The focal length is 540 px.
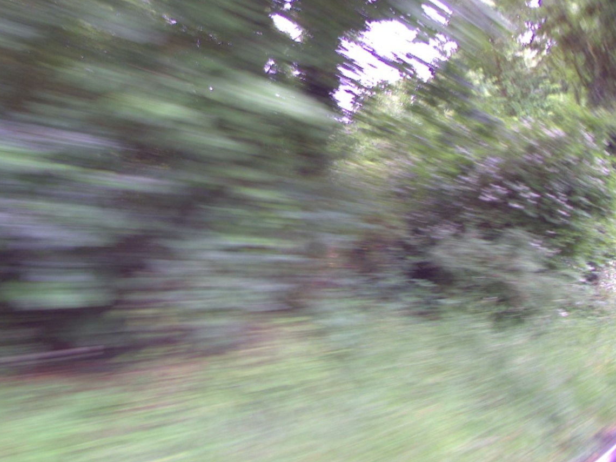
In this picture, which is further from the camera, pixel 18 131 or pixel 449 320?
pixel 449 320

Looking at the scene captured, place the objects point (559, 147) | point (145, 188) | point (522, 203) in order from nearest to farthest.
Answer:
point (145, 188)
point (559, 147)
point (522, 203)

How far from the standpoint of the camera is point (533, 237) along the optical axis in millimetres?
8954

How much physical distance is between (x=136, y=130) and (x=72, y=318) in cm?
168

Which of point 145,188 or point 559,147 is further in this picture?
point 559,147

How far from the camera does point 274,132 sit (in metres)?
4.31

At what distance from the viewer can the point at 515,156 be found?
34.9ft

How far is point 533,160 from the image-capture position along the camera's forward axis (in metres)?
8.68

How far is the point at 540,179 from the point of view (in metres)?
9.16

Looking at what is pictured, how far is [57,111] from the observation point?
3770 millimetres

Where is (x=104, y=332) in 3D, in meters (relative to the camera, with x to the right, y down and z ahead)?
(-1.83, 0.88, 4.60)

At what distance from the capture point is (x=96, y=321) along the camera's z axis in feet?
13.1

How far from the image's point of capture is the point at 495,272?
7.61 meters

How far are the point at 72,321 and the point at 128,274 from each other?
2.09 feet

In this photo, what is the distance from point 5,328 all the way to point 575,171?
8.21 metres

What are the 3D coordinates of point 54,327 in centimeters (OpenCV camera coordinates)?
(-215, 79, 428)

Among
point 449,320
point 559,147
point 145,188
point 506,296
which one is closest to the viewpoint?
point 145,188

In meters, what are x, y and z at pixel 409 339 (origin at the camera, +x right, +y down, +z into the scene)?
(1.10, 1.17, 6.15)

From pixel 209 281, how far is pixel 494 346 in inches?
157

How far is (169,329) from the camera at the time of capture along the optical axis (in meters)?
4.61

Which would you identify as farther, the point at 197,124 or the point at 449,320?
the point at 449,320

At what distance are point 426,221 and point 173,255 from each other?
6.56 m

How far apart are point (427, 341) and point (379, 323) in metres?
0.75
